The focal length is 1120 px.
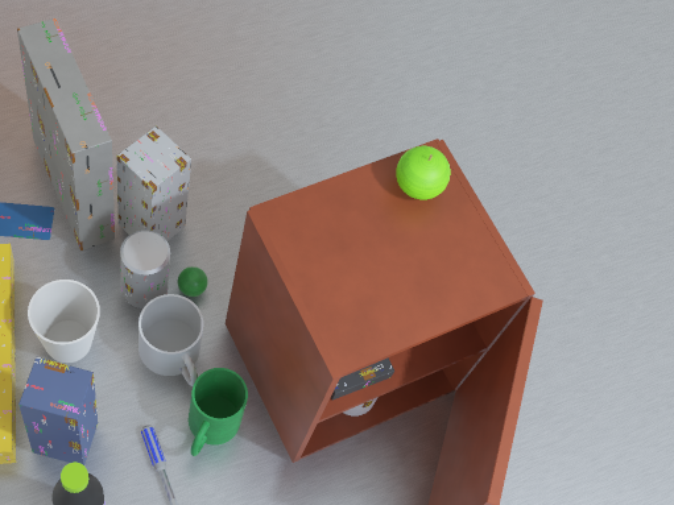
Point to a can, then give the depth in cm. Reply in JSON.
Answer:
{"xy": [144, 268], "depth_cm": 145.4}

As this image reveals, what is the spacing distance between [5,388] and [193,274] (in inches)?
11.72

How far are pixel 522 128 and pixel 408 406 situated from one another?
20.55 inches

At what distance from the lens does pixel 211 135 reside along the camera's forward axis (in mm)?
1703

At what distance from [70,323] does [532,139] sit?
0.781 metres

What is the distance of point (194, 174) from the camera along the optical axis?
5.472ft

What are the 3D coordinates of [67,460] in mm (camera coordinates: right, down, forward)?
(-351, 272, 1439)

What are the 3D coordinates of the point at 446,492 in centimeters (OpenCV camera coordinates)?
(13.7, 30.1, 140.2)

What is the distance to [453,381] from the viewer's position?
5.136 feet

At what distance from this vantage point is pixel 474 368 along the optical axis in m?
1.496

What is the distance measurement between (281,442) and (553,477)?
38.0 cm

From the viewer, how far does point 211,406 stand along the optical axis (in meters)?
1.509

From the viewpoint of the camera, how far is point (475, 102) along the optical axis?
1811 millimetres

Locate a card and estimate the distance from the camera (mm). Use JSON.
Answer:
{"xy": [21, 220], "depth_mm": 1587}

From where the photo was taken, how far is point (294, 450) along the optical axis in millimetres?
1463

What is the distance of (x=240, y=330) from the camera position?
1.500 metres
